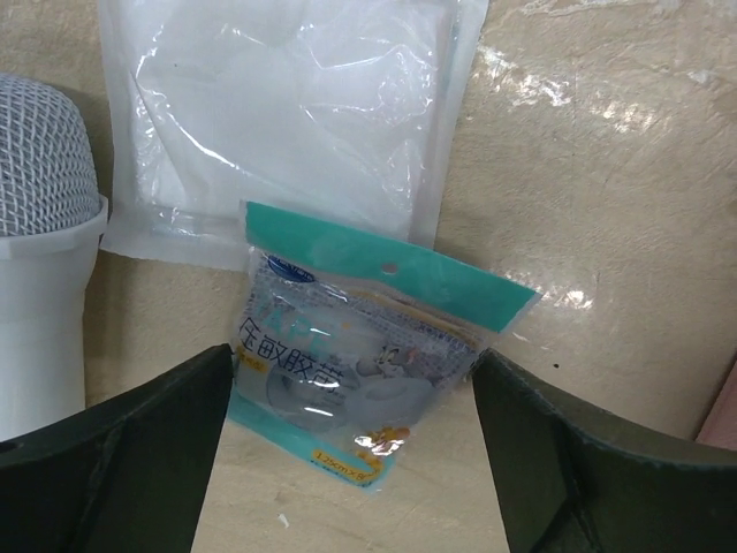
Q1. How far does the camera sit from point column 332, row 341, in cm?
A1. around 12.7 centimetres

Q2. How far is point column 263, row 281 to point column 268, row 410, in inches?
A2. around 1.7 inches

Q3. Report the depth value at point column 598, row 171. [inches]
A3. around 5.0 inches

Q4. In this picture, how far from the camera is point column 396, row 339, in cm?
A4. around 12.5 centimetres

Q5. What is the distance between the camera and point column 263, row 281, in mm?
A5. around 124 millimetres

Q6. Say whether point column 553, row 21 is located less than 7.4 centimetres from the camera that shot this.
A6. no

